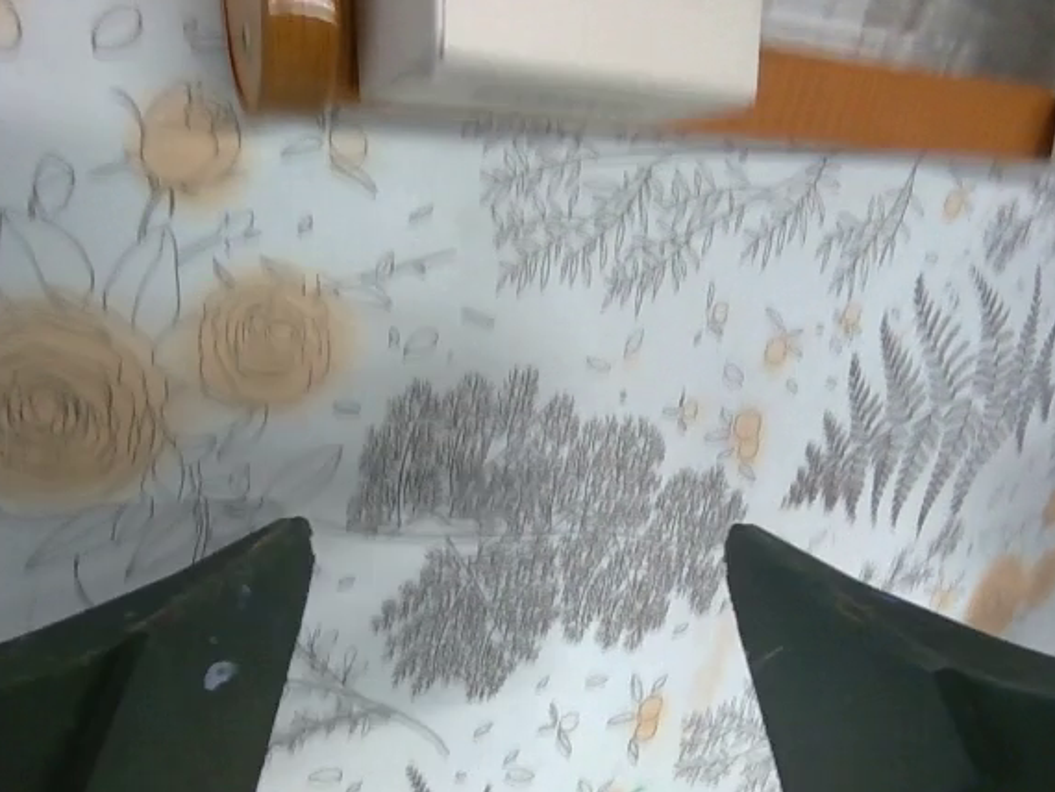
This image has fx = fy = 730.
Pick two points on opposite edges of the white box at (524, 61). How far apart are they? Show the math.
Physical span ≈ 6.2 cm
Edge pixels: (359, 61), (757, 61)
Span in the image = 757 − 359 = 398 px
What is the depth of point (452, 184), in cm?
15.8
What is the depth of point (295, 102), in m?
0.11
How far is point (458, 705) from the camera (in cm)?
19.6
